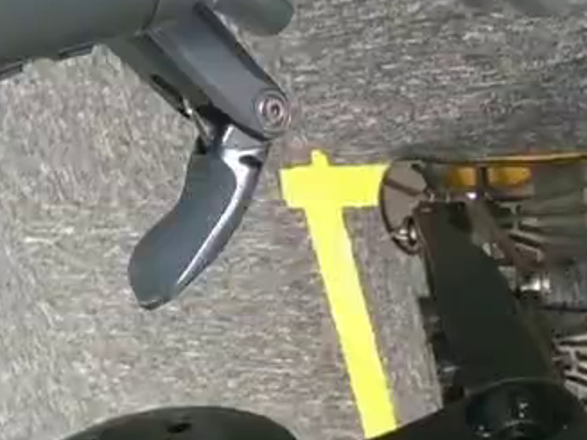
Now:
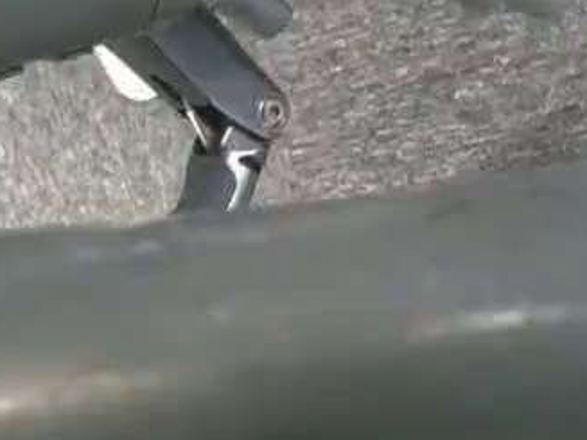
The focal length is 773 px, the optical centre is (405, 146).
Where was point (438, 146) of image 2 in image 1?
[444, 85]
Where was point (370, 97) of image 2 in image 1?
[378, 31]
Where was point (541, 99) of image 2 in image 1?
[551, 49]
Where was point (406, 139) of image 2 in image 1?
[411, 76]
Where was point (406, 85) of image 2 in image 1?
[416, 22]
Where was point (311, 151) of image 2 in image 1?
[314, 80]
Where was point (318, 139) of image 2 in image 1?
[322, 68]
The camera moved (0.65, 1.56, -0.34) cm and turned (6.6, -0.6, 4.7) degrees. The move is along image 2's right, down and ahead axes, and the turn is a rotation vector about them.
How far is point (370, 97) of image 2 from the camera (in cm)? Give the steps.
In image 1: (378, 31)
Lens distortion: small
With the camera's turn undone = (378, 31) rotated by (-6.6, 0.6, -4.7) degrees = (381, 123)
Disparity in y = 123 - 97 = 26 px
Pixels from centre = 123 - 146 = -23 px
Depth = (focal length × move down - pixels from centre × move ahead) / disparity = (773 × 1.56 - (-23) × (-0.34)) / 26 = (1205.88 - 7.82) / 26 = 1198.06 / 26 = 46.1 cm
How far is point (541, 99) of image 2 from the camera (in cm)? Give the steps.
In image 1: (551, 49)
Lens distortion: small
With the camera's turn undone = (551, 49) rotated by (-6.6, 0.6, -4.7) degrees = (553, 126)
Disparity in y = 126 - 99 = 27 px
Pixels from centre = 126 - 146 = -20 px
Depth = (focal length × move down - pixels from centre × move ahead) / disparity = (773 × 1.56 - (-20) × (-0.34)) / 27 = (1205.88 - 6.8) / 27 = 1199.08 / 27 = 44.4 cm
